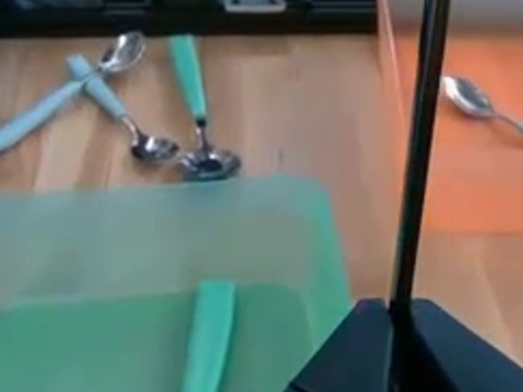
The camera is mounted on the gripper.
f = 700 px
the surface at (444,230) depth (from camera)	16.1 inches
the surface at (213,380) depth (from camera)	12.8 inches
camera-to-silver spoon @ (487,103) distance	19.9 inches
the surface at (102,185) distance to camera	17.7 inches
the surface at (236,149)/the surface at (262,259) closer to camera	The surface at (262,259)
